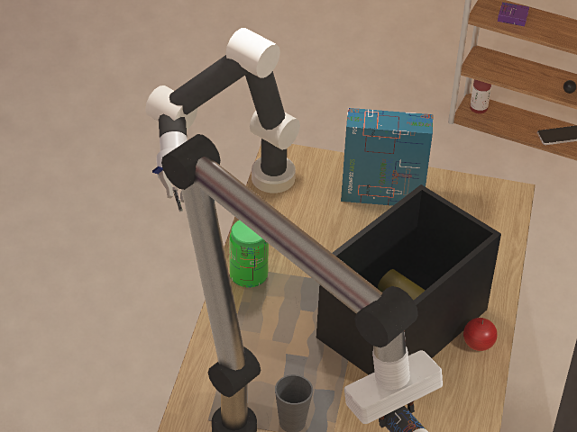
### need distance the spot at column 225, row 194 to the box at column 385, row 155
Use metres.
0.86

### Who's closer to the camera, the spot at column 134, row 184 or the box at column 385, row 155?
box at column 385, row 155

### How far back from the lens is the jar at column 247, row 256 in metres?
2.86

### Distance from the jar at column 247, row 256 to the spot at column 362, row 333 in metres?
0.77

